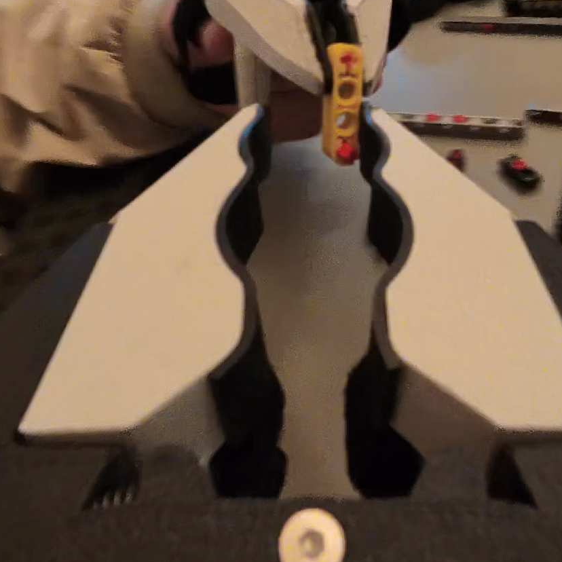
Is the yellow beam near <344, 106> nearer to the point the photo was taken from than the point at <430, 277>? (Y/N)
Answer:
N
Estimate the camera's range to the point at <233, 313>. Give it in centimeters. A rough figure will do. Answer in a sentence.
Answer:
In this image, the depth of the point at <233, 313> is roughly 8 centimeters.
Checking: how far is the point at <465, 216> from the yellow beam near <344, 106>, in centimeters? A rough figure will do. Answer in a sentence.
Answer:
The yellow beam near <344, 106> lies at a distance from the point at <465, 216> of about 5 centimeters.
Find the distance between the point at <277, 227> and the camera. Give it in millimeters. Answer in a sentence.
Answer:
In this image, the depth of the point at <277, 227> is roughly 302 millimeters.
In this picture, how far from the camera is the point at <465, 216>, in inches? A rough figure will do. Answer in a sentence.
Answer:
In camera coordinates, the point at <465, 216> has a depth of 4 inches.
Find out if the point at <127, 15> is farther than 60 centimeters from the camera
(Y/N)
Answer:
N
